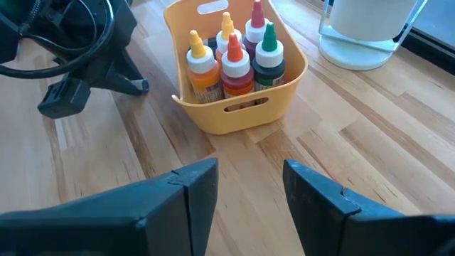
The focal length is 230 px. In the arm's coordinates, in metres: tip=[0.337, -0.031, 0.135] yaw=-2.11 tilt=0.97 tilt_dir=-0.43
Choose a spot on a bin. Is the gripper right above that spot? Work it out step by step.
Bin: at (234, 116)
Spot straight below the gripper: (266, 232)
Error right in the image ≈ -0.023 m
Error up in the image ≈ 0.111 m
Image right, in the arm's axes = (cos(yaw), sin(yaw)) = (cos(-2.11), sin(-2.11)) = (-0.513, -0.858)
Image up, in the arm's axes = (-sin(yaw), cos(yaw)) = (0.858, -0.513)
Move = error right * image right + error up * image up = -0.023 * (-0.513, -0.858) + 0.111 * (0.858, -0.513) = (0.107, -0.037) m
New position = tip + move = (0.337, -0.031) + (0.107, -0.037) = (0.444, -0.068) m
Length of the move = sqrt(0.107^2 + (-0.037)^2) = 0.113 m
Lined up (within 0.02 m)? 0.113 >= 0.02, so no
